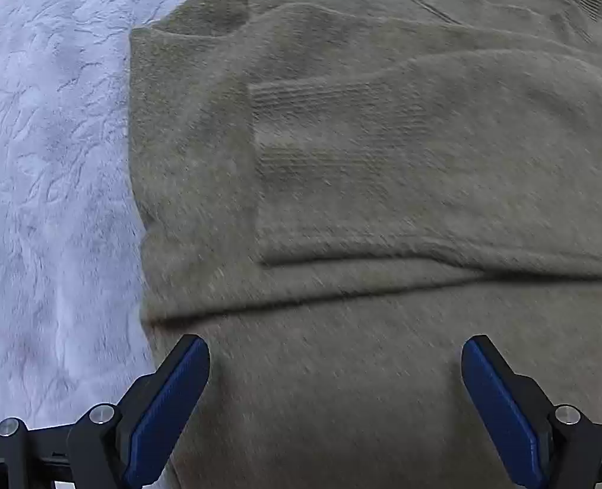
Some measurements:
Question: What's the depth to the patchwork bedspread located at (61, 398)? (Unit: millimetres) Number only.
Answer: Not in the image

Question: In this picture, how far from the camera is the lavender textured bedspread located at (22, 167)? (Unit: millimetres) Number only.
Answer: 166

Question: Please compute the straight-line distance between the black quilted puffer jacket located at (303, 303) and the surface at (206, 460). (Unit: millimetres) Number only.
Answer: Not in this picture

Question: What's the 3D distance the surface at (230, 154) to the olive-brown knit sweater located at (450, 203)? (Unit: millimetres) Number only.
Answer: 92

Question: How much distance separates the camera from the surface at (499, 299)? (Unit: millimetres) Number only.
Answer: 130

